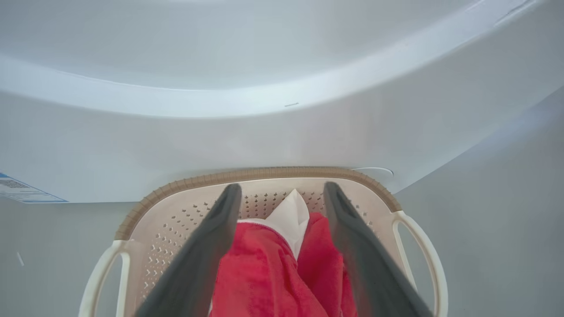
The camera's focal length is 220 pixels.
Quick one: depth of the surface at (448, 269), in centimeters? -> roughly 40.0 cm
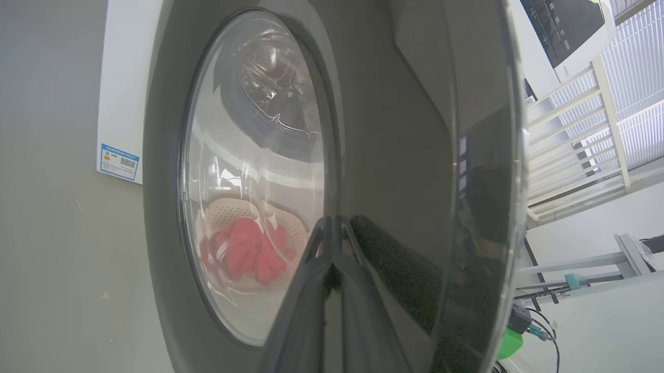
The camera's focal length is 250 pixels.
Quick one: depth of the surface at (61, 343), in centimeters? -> roughly 44.5 cm
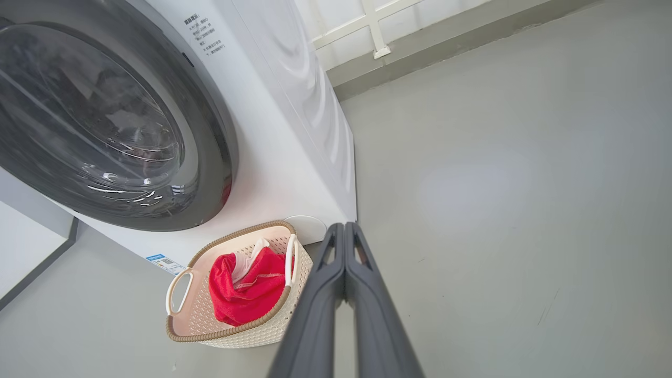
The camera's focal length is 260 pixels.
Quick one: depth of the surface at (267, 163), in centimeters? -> roughly 48.5 cm
